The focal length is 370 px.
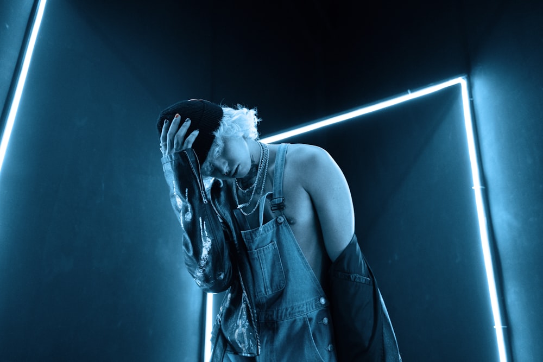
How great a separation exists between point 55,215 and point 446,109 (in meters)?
1.87

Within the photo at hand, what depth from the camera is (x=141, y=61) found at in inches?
74.6

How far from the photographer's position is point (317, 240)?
121 centimetres

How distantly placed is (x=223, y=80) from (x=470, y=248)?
1.72 meters

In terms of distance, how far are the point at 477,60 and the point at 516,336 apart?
130 cm

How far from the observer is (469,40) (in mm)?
1959

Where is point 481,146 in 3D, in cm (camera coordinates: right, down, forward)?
(101, -16, 177)

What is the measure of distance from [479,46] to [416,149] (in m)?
0.59

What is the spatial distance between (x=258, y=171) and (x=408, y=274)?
109 centimetres

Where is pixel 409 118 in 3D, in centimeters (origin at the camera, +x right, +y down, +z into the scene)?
(79, -36, 212)

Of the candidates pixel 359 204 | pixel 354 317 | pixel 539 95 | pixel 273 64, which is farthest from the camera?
pixel 273 64

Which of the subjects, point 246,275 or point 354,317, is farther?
point 246,275

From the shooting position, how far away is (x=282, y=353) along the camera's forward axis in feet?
3.62

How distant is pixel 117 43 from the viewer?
1.75 metres

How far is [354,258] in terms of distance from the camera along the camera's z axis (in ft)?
3.67

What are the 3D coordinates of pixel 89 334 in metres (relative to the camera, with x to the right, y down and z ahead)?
(-0.68, 0.57, 1.38)

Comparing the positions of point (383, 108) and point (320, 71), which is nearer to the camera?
point (383, 108)

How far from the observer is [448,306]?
1.74 m

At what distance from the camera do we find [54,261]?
4.22 ft

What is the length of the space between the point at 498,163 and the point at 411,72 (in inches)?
33.1

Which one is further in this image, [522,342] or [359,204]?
[359,204]

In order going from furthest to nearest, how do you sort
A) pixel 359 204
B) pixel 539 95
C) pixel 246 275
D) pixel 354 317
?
pixel 359 204 → pixel 539 95 → pixel 246 275 → pixel 354 317

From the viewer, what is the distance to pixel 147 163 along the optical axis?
6.03 feet
